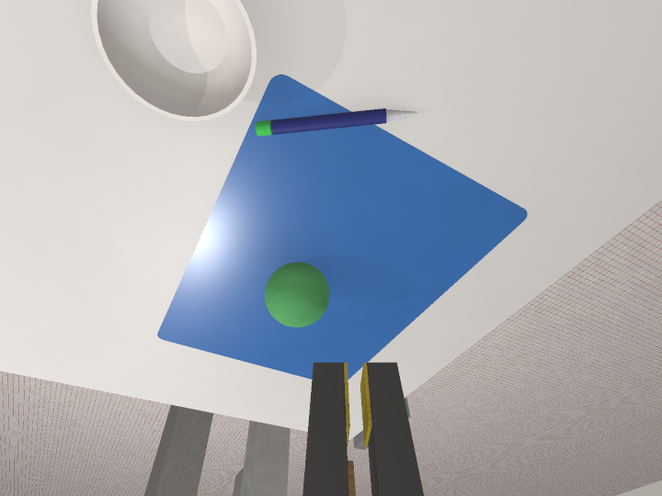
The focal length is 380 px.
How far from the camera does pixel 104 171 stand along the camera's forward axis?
0.32 m

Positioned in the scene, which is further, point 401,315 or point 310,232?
point 401,315

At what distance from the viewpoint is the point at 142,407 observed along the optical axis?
7.704 ft

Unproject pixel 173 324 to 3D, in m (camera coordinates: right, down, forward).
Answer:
(-0.188, 0.091, 0.455)

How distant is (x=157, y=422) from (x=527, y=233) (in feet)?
8.97

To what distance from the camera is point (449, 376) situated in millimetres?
2215

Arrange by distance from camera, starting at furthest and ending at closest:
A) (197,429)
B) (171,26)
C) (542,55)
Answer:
(197,429)
(542,55)
(171,26)

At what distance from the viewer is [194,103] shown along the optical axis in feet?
0.87

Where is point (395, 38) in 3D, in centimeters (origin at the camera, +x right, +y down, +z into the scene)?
(4.4, -14.3, 26.0)

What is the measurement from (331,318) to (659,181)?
347 mm

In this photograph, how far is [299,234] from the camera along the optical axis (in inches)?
14.57

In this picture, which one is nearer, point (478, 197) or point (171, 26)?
point (171, 26)

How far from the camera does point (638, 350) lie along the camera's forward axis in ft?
6.88

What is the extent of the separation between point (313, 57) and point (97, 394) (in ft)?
8.48

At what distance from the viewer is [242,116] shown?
0.29 meters

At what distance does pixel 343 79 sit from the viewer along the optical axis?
0.28 m

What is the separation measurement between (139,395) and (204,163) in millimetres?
416

